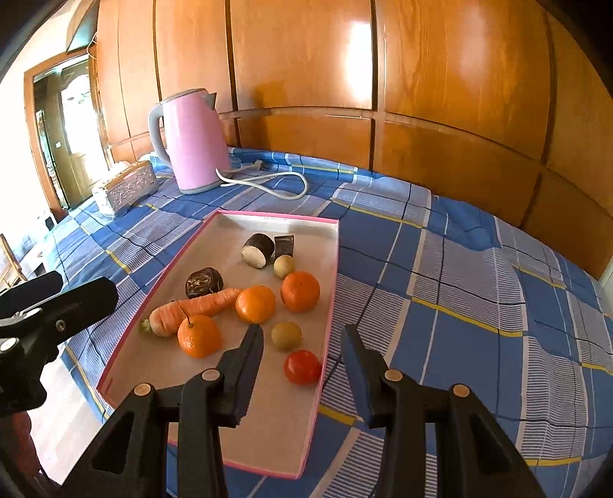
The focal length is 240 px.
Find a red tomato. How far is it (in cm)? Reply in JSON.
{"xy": [302, 366], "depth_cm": 17.0}
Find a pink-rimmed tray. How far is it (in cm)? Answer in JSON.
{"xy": [276, 219], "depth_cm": 33.2}
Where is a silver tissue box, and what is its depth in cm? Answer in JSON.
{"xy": [125, 188], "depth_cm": 45.0}
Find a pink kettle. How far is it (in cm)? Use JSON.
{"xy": [191, 139], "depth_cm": 41.0}
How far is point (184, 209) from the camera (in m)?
0.42
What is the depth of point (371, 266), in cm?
29.1
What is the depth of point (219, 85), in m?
0.49
